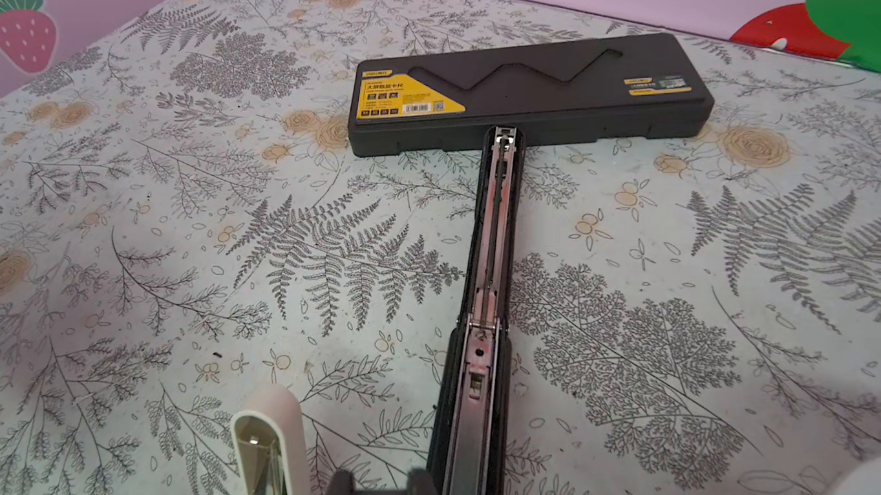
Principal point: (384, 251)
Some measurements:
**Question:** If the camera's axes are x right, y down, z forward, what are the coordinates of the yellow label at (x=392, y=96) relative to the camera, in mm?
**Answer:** (7, -108, 330)

